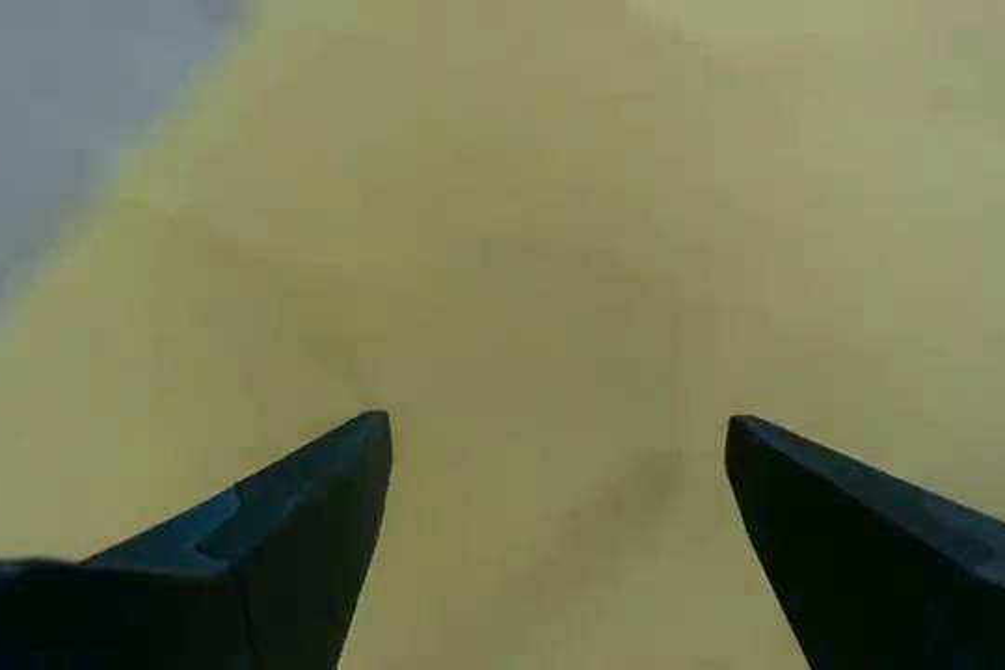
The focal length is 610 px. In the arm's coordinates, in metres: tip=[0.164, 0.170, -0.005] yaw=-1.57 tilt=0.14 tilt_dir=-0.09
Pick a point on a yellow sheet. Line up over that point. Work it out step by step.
Yellow sheet: at (544, 280)
Where the gripper would land: (563, 424)
Error right in the image ≈ -0.003 m
Error up in the image ≈ 0.028 m
Image right, in the arm's axes = (cos(yaw), sin(yaw)) = (cos(-1.57), sin(-1.57)) = (0.001, -1.000)
Image up, in the arm's axes = (-sin(yaw), cos(yaw)) = (1.000, 0.001)
Move = error right × image right + error up × image up = -0.003 × (0.001, -1.000) + 0.028 × (1.000, 0.001) = (0.028, 0.003) m
New position = tip + move = (0.164, 0.170) + (0.028, 0.003) = (0.192, 0.173) m
Length of the move = √(0.028² + 0.003²) = 0.028 m
Lined up before the move (within 0.02 m)? 0.028 ≥ 0.02, so no
